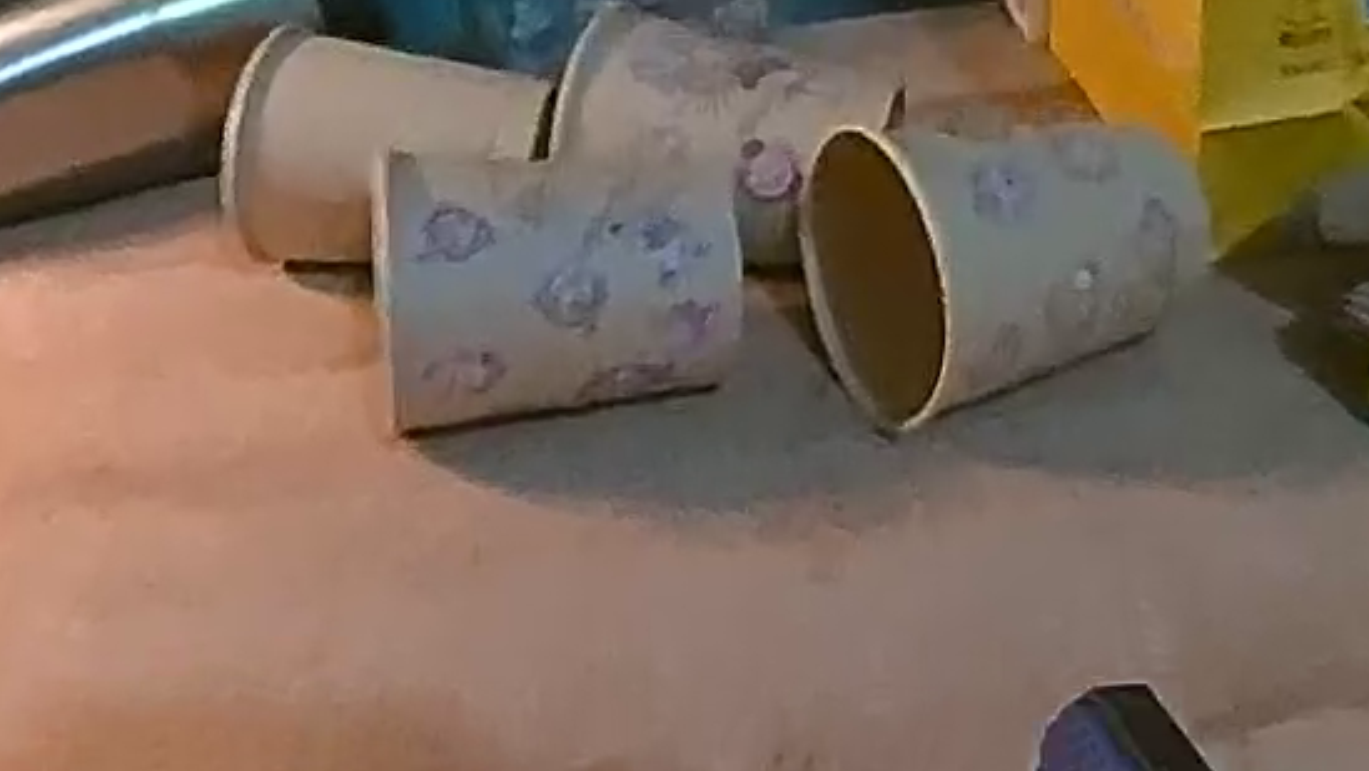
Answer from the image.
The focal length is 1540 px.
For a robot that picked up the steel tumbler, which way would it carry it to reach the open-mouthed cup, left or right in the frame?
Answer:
Right.
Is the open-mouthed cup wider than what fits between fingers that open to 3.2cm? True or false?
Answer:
True.
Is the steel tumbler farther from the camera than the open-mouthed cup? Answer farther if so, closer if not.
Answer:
Farther.
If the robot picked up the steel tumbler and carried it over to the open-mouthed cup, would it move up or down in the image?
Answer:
Down.
